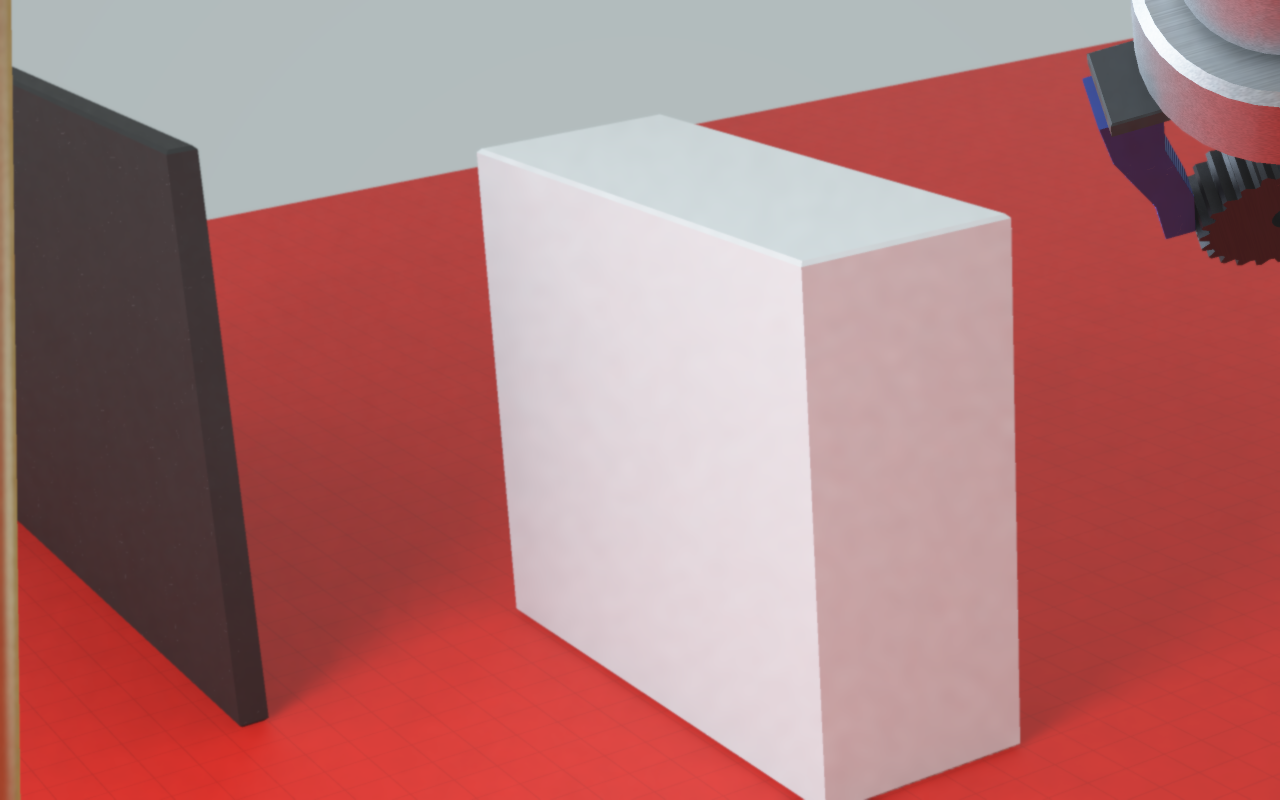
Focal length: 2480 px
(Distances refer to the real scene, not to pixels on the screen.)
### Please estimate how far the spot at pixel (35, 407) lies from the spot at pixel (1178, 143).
2.55 m.

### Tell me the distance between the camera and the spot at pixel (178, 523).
2.64 m.

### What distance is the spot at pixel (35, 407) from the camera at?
3.03 m.

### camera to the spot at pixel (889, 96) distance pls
5.36 m.

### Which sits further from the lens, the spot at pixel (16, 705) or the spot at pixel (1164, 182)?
The spot at pixel (1164, 182).

